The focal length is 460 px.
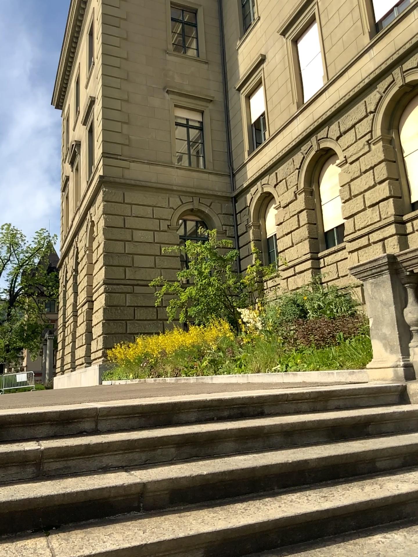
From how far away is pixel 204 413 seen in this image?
2889 millimetres

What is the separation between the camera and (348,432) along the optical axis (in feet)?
9.50

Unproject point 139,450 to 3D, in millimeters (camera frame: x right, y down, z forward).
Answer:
(-358, 926, 2414)

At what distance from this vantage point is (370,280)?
416cm

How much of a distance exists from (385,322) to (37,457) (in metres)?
3.02

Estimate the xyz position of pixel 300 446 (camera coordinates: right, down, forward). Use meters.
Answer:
(0.53, 0.99, 2.65)

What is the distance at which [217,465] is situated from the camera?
89.3 inches

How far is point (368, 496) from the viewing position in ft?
7.18

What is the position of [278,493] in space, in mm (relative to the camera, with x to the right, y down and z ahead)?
(335, 1050, 2199)

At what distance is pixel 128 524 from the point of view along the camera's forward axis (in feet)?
6.06

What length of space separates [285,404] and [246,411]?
12.7 inches

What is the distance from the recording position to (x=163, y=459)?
2.33 m

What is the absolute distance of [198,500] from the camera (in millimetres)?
2125

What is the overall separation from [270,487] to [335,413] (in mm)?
952

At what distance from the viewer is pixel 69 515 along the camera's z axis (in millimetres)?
1954
